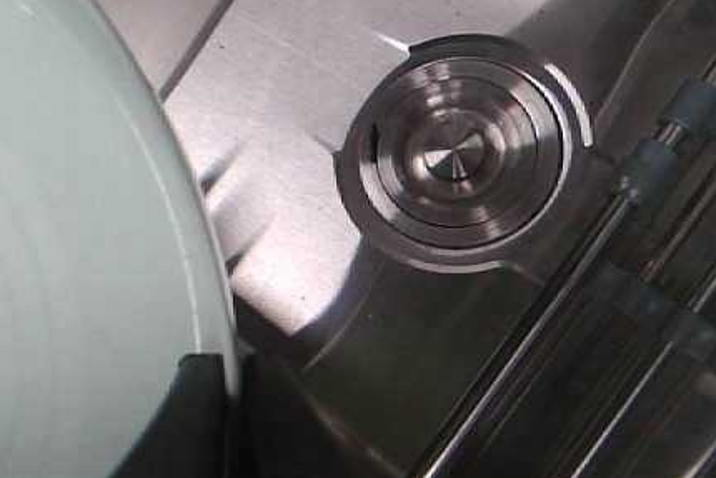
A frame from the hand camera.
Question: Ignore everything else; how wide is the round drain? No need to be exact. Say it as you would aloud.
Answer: Eleven centimetres.

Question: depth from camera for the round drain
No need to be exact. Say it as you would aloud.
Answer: Forty-four centimetres.

